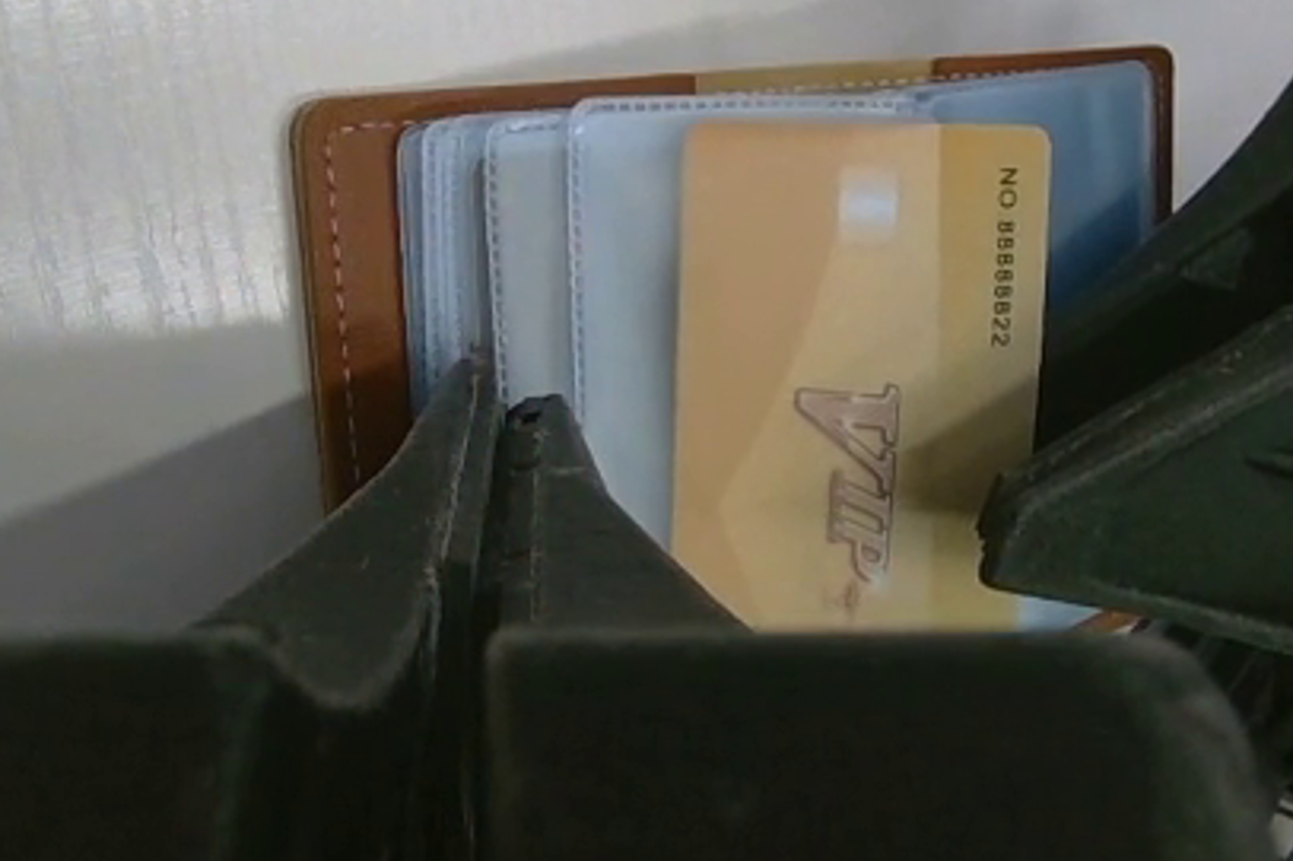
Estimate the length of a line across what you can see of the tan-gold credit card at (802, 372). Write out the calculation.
Real size ~ 4.8 cm
Edge pixels: (676, 368), (1035, 382)
Size in the image = sqrt((1035 - 676)**2 + (382 - 368)**2) = 359 px
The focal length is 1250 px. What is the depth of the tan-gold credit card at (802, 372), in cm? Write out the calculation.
Distance = focal length * real size / size in the image = 1250 * 4.8 / 359 = 16.7 cm
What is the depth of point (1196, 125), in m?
0.345
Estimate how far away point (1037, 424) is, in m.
0.176
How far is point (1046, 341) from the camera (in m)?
0.177
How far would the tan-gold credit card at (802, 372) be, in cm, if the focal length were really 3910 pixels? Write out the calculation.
Distance = focal length * real size / size in the image = 3910 * 4.8 / 359 = 52.3 cm
